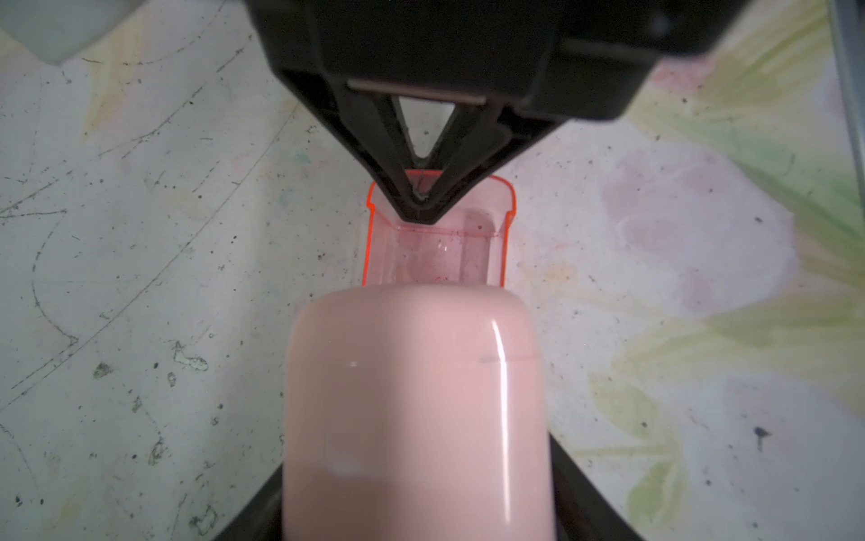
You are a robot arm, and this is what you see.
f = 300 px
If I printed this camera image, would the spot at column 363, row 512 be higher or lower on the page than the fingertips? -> The spot at column 363, row 512 is lower in the camera image.
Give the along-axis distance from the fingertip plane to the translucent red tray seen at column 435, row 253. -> The translucent red tray is 66 mm ahead.
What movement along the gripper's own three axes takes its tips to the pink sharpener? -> It's 2 mm to the left, 43 mm up and 26 mm back.
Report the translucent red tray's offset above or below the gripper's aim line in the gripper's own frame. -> 28 mm up in the tool frame.
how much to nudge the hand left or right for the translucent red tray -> Roughly 4 mm to the right for the translucent red tray.
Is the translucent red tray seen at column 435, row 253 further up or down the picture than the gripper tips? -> The translucent red tray seen at column 435, row 253 is further up in the picture.
